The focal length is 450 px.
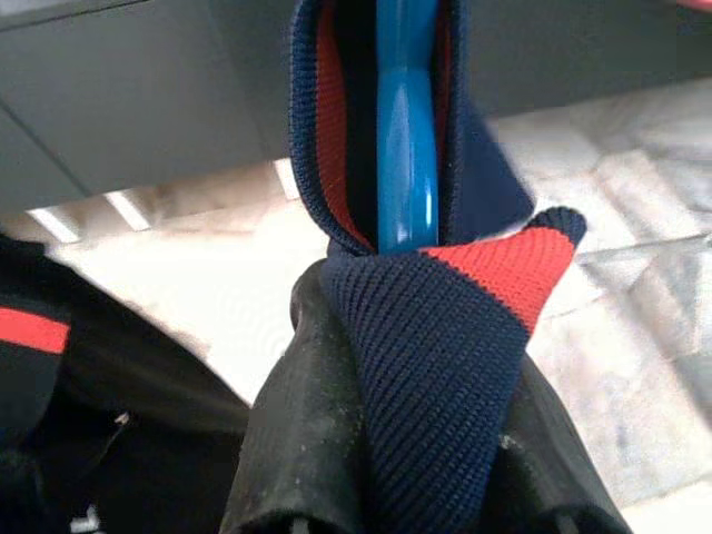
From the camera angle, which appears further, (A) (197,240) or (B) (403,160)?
(A) (197,240)

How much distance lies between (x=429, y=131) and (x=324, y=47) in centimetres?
2.4

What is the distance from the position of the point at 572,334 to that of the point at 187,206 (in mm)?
894

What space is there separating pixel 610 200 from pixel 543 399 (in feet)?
3.355

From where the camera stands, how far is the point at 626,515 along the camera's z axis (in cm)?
64.7

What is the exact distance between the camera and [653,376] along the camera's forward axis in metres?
0.744

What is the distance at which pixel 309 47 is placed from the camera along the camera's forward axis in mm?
78

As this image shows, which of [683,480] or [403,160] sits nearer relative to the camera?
[403,160]

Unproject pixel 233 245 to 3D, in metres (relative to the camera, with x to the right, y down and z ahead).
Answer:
(-0.274, -0.048, 1.012)

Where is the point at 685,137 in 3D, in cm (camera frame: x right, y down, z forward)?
(73.6, -28.7, 99.0)

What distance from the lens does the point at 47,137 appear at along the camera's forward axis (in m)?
0.777

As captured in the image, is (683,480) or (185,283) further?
(185,283)

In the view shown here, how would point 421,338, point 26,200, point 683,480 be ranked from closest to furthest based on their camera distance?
point 421,338 < point 683,480 < point 26,200

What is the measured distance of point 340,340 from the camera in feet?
0.212

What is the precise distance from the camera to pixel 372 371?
0.058 meters

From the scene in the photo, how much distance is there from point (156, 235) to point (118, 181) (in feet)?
0.646

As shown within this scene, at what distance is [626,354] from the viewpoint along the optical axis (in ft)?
2.524

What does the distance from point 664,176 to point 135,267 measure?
1.167 m

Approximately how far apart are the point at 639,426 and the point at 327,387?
826mm

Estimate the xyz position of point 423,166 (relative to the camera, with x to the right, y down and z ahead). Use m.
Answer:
(0.011, -0.017, 0.075)

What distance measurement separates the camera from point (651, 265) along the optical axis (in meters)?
0.850

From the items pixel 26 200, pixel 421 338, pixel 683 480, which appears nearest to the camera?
pixel 421 338

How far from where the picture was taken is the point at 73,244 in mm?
1067
